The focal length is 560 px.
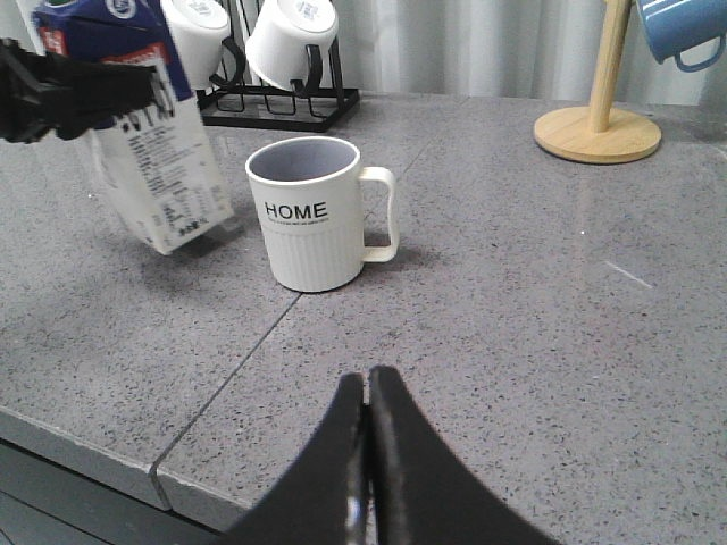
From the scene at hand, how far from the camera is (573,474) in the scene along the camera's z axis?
0.287m

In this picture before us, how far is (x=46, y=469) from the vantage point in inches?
14.15

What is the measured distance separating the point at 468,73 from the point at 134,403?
24.12 inches

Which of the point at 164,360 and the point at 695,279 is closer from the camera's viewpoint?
the point at 164,360

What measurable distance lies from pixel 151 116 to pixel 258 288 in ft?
0.484

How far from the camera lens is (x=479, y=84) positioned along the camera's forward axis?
30.24 inches

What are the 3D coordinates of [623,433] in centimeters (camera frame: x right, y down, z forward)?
(14.2, 9.4, 30.5)

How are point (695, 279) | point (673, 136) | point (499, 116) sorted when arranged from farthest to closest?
point (499, 116)
point (673, 136)
point (695, 279)

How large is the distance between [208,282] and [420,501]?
405 millimetres

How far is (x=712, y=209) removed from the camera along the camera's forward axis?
0.482 m

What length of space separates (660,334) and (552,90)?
47.0 centimetres

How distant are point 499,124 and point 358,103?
0.202 m

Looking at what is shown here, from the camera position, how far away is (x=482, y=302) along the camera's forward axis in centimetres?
40.4

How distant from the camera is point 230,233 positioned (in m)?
0.514

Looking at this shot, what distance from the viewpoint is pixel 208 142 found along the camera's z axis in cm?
44.0

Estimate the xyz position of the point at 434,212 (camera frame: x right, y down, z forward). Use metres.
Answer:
(0.068, -0.043, 0.514)

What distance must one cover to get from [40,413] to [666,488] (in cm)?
35.8

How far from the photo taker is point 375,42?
0.780 metres

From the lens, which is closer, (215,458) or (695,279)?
(215,458)

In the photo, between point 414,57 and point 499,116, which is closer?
point 499,116

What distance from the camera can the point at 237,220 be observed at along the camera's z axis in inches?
20.90

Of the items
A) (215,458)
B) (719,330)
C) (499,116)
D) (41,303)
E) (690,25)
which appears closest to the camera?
(215,458)

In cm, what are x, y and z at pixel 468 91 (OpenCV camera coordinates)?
(15.1, -23.4, 78.0)
